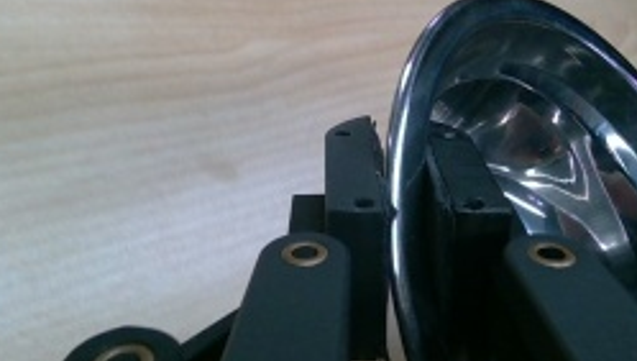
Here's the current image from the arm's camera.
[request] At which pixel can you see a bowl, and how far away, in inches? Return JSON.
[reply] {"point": [594, 175], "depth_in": 6.9}
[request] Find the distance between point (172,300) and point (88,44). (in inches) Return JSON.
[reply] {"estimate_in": 3.8}
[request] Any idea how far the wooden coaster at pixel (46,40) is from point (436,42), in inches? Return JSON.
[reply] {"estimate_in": null}
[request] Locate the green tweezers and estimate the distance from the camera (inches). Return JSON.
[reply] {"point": null, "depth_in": null}
